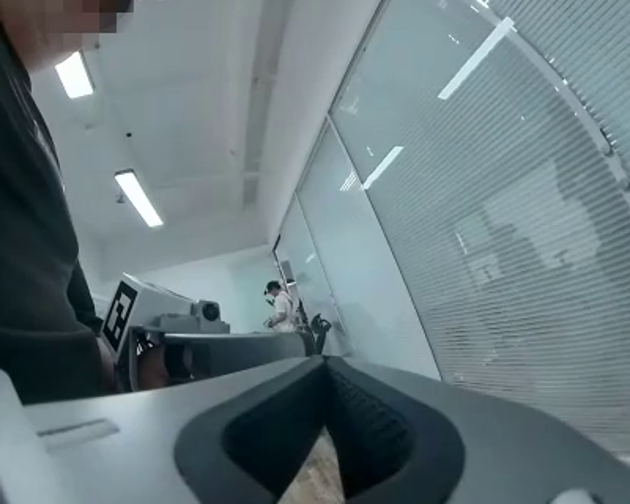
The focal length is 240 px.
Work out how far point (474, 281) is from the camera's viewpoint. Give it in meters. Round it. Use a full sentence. From the lens, point (474, 281) is about 0.95 m away.
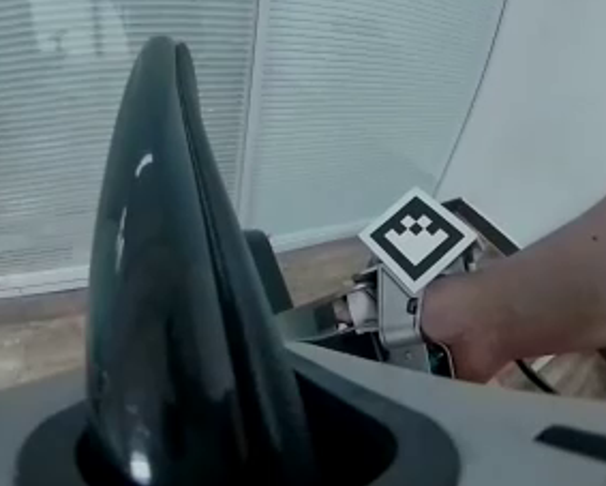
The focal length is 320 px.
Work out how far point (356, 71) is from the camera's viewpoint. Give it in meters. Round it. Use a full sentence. From the lens, point (356, 71) is about 1.05 m away.
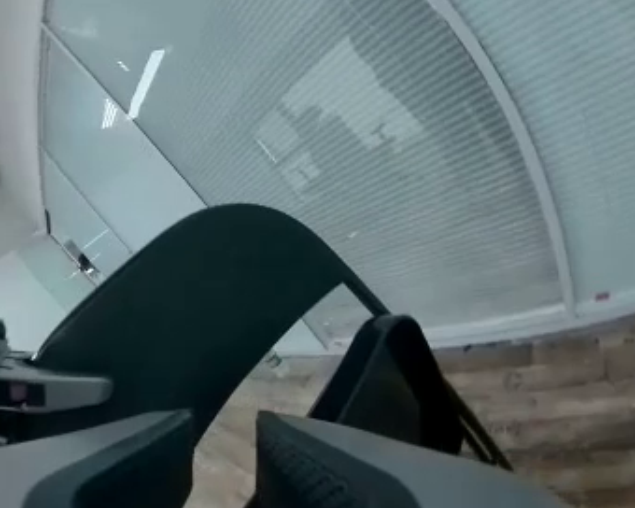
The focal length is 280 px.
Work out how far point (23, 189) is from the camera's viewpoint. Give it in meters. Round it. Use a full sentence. From the lens, point (23, 189) is about 2.08 m away.
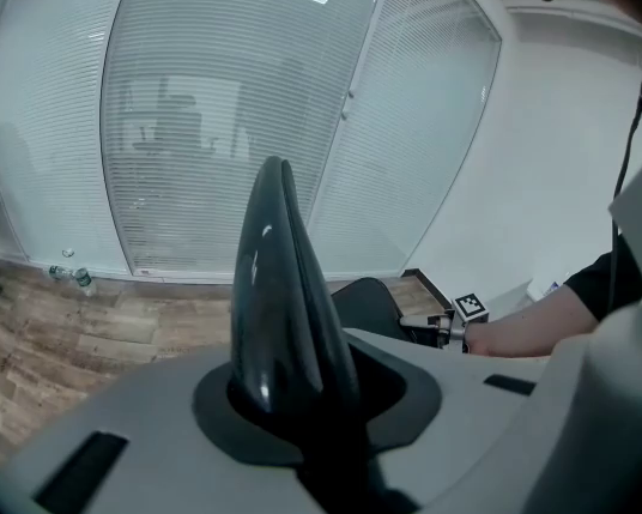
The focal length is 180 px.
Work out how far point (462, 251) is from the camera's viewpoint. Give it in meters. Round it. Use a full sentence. From the lens, point (462, 251) is about 1.41 m away.
